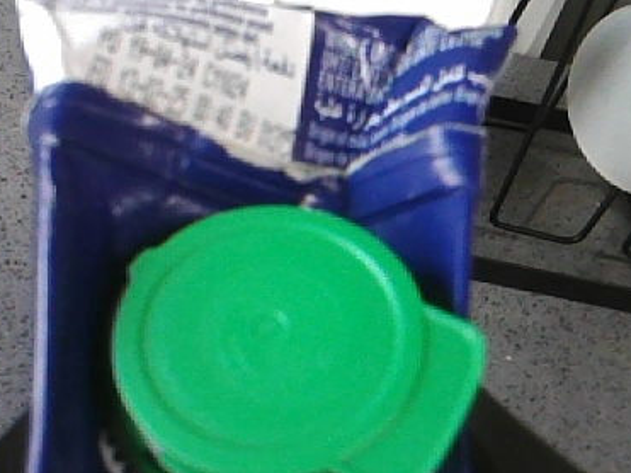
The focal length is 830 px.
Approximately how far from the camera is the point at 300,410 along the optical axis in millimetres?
73

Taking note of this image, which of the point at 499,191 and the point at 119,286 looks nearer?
the point at 119,286

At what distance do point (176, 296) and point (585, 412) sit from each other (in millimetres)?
304

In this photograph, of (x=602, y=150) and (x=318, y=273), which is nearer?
(x=318, y=273)

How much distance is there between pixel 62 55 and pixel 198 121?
0.048 ft

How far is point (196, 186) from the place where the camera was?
0.275ft

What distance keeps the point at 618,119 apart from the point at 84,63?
284 mm

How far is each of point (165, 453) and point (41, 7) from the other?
0.045m

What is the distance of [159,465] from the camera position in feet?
0.252

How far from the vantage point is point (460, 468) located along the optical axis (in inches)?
3.26

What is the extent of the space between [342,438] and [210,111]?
3.5cm

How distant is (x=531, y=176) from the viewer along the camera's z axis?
0.440 meters

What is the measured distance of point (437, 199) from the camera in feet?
0.269

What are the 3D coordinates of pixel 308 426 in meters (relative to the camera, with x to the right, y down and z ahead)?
(-0.001, 0.016, 0.072)

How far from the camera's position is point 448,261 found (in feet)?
0.266

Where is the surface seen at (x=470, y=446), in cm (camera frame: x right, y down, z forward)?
(1.5, 2.1, 8.6)

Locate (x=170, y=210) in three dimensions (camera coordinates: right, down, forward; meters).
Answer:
(-0.014, -0.003, 0.083)

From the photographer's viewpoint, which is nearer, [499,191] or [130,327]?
[130,327]

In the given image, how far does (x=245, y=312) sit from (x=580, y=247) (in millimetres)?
357

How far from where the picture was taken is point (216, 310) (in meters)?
0.076

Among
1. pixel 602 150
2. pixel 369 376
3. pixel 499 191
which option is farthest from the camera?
pixel 499 191

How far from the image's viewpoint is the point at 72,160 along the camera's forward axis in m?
0.075

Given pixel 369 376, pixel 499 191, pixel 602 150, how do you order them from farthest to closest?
pixel 499 191, pixel 602 150, pixel 369 376
